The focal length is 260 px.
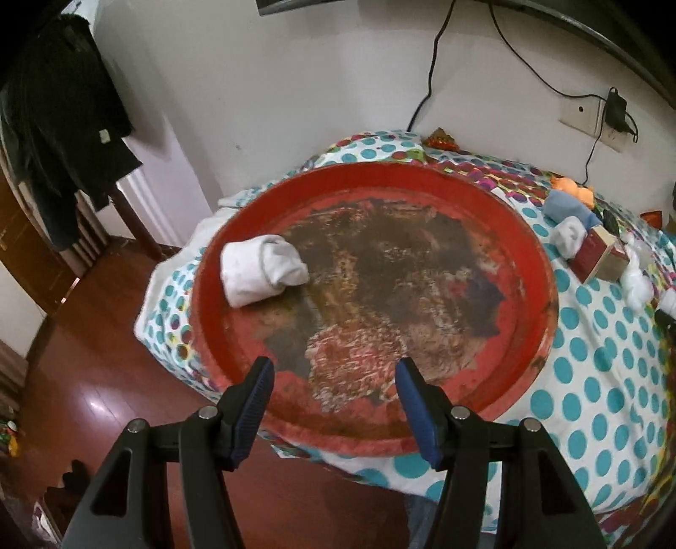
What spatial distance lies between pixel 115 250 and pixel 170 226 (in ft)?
3.753

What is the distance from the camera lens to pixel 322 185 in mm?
320

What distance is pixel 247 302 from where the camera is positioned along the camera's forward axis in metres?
0.218

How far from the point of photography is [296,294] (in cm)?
23.3

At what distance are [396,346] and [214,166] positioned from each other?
77.0 centimetres

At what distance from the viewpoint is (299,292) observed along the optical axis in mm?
233

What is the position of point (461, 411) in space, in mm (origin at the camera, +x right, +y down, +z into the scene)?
(43, 40, 72)

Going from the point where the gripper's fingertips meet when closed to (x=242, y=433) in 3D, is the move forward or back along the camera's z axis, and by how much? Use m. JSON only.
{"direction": "back", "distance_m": 0.059}

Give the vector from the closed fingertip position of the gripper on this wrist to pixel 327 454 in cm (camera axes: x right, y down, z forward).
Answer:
(-0.4, 7.4, 1.8)

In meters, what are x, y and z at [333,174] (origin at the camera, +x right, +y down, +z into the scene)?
(0.001, -0.153, 0.315)

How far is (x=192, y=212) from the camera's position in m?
0.913

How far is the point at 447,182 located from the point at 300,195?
18.7cm

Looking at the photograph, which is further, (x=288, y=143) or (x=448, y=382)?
(x=288, y=143)

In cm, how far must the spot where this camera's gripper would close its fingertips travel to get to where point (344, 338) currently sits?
6.9

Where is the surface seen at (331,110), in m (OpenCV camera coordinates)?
(-0.003, -0.371, 0.437)

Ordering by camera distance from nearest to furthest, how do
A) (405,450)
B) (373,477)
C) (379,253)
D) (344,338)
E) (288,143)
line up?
1. (405,450)
2. (373,477)
3. (344,338)
4. (379,253)
5. (288,143)

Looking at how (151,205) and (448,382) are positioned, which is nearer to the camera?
(448,382)

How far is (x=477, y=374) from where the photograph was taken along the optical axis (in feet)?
0.530

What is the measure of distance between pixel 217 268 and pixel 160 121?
0.782 m

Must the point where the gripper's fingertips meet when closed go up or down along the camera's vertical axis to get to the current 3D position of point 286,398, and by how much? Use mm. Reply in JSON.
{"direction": "down", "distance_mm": 43}

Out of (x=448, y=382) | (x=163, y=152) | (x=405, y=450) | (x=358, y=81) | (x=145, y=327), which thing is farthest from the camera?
(x=163, y=152)

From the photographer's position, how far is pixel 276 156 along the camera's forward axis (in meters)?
0.580

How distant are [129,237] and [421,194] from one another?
6.998 ft

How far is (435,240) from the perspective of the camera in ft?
0.828

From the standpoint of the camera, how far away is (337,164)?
0.312 metres

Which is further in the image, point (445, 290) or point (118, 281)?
point (118, 281)

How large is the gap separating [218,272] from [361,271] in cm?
13.8
